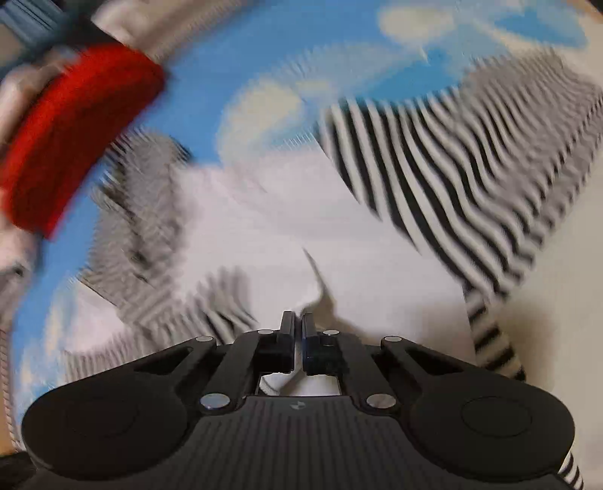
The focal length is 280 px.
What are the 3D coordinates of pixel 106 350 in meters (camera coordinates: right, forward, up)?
(-0.247, 0.279, -0.123)

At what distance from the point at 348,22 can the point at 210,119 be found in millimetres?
287

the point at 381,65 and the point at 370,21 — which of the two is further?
the point at 370,21

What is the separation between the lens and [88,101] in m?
0.42

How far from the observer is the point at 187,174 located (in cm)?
29.7

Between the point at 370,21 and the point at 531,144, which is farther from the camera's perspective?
the point at 370,21

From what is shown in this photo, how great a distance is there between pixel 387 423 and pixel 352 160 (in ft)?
0.67

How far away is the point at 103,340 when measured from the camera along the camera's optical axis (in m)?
0.29

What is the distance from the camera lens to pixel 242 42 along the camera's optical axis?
48.1 cm

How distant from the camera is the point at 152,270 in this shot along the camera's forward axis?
28.7 cm

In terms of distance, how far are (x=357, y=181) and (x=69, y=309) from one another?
538mm

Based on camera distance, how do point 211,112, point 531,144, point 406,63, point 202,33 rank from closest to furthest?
point 531,144
point 406,63
point 211,112
point 202,33

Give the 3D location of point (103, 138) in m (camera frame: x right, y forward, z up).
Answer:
(-0.493, 0.532, 0.288)

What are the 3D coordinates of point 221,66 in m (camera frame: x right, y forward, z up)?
(-0.160, 0.461, 0.376)

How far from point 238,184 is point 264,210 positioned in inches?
1.90

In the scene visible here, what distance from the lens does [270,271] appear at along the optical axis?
219 millimetres

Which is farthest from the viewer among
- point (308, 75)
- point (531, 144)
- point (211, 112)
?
point (211, 112)

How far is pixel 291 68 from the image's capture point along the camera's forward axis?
351 millimetres

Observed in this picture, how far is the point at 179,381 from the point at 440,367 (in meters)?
0.07

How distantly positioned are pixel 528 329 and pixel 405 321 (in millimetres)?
90

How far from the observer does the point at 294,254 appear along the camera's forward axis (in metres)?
0.22

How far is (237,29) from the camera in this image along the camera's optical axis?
21.14 inches

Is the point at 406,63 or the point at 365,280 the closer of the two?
the point at 365,280
